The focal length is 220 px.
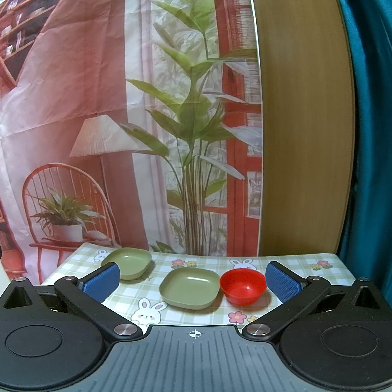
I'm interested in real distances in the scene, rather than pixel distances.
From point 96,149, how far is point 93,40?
370 mm

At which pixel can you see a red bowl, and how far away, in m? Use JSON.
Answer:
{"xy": [243, 286], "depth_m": 0.538}

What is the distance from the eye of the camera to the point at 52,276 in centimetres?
57.2

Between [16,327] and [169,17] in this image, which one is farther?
[169,17]

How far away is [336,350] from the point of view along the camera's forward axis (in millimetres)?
39

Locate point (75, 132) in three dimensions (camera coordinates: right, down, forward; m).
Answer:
(-0.383, -0.208, 0.631)

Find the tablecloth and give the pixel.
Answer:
(290, 265)

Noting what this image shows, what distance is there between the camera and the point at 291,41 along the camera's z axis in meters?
0.534

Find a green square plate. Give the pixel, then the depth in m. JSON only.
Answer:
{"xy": [127, 266], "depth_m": 0.648}

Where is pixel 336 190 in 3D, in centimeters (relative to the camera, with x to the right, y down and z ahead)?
(45.5, -2.5, 62.9)

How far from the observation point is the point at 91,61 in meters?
0.556

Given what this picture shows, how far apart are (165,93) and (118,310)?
590 mm

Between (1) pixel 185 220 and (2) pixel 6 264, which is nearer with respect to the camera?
(1) pixel 185 220

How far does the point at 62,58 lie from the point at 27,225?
674mm

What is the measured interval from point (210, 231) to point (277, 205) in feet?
0.771

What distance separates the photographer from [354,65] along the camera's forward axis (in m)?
0.478

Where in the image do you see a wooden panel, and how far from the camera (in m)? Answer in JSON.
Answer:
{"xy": [303, 151], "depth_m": 0.634}

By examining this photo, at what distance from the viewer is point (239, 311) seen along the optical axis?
0.464 metres

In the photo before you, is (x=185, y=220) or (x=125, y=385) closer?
(x=125, y=385)

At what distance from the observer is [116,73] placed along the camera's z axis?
1.875 ft

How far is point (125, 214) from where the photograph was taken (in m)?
0.748
